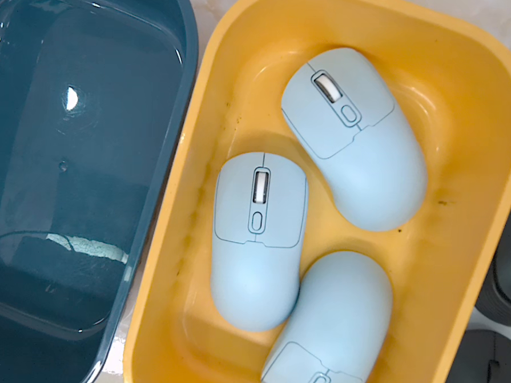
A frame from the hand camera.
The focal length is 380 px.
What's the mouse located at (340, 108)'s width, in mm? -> Best guess: 54 mm.
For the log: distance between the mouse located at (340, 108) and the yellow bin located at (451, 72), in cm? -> Roughly 6.2 cm.
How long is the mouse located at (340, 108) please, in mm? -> Somewhere around 107 mm.
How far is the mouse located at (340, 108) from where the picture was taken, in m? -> Depth: 0.215 m.
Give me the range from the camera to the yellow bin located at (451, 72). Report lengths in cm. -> It's about 21.0 cm away.
